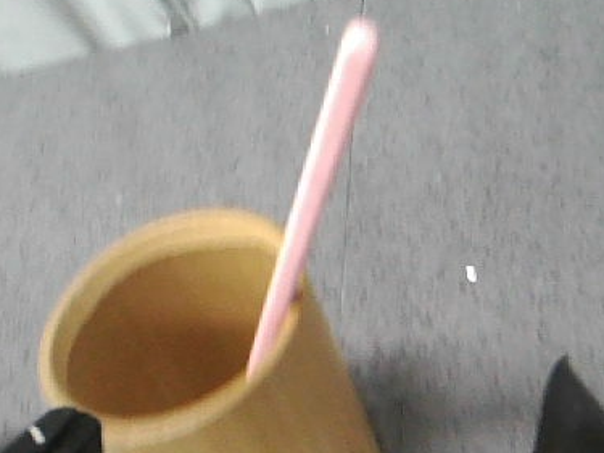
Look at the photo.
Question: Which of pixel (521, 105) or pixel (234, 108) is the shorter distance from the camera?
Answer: pixel (521, 105)

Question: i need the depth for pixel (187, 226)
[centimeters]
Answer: 26.0

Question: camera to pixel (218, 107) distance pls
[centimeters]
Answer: 55.6

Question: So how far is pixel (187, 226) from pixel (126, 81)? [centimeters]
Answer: 39.2

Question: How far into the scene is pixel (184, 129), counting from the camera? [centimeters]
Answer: 54.9

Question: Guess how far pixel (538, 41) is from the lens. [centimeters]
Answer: 49.5

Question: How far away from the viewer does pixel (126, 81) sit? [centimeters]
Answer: 62.2

